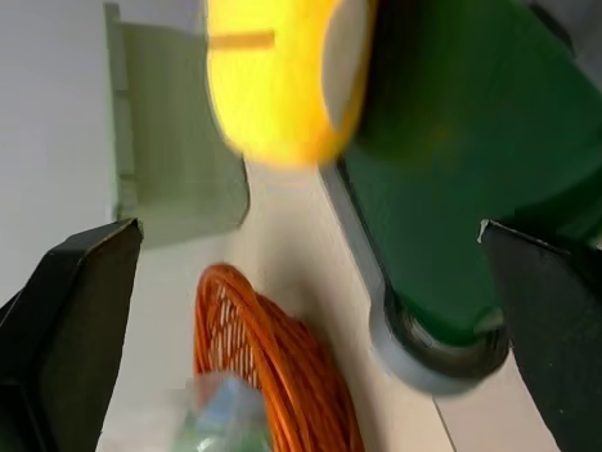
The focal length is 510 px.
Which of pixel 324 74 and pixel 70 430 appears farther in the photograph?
pixel 324 74

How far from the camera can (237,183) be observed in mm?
525

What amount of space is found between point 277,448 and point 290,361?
0.050 m

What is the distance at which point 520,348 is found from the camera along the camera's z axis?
9.2cm

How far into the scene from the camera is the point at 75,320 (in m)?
0.068

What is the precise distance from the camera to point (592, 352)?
0.242ft

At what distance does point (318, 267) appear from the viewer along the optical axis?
0.364 meters

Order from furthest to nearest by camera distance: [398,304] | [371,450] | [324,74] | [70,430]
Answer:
[371,450] → [398,304] → [324,74] → [70,430]

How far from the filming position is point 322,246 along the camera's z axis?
1.170 ft

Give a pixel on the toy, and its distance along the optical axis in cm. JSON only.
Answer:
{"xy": [281, 25], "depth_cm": 11.3}

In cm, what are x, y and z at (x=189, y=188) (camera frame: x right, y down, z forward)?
(-11.2, -3.7, 50.0)

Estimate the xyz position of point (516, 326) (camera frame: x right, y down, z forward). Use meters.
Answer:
(0.038, 0.018, 0.092)

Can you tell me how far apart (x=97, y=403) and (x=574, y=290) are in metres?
0.073

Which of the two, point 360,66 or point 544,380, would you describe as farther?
point 360,66

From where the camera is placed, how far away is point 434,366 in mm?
130

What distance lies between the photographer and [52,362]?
62 millimetres

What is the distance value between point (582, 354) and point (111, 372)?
0.237 feet

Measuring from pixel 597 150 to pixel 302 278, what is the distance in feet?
1.040
